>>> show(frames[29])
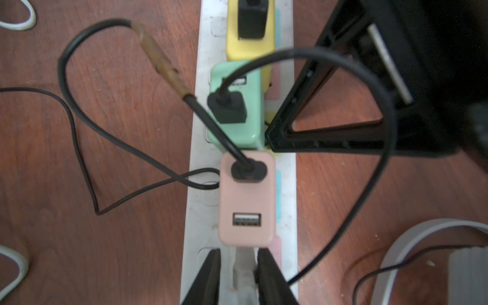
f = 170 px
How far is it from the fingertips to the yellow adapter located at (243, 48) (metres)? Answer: roughly 0.101 m
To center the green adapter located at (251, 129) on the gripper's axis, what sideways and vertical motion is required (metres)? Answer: Roughly 0.004 m to the right and 0.062 m up.
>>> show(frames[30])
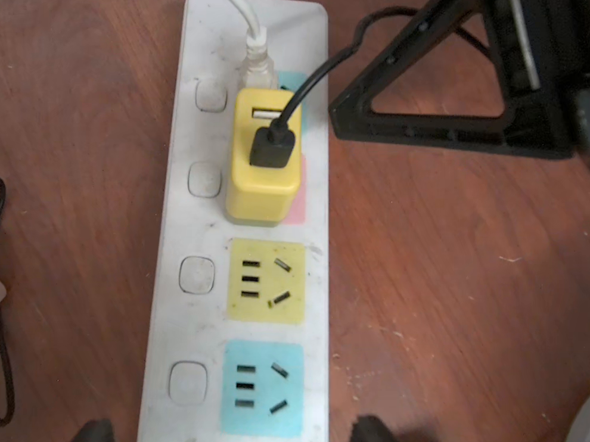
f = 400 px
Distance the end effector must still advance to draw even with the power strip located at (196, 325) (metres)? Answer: Looks like 0.066 m.
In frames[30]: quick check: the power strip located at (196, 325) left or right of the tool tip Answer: That's left.
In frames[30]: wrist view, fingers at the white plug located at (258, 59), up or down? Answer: It's up.
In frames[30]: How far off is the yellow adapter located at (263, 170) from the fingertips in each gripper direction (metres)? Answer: It's 0.009 m to the right, 0.025 m up and 0.081 m forward.
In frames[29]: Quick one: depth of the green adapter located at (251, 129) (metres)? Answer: The green adapter located at (251, 129) sits about 0.078 m away.
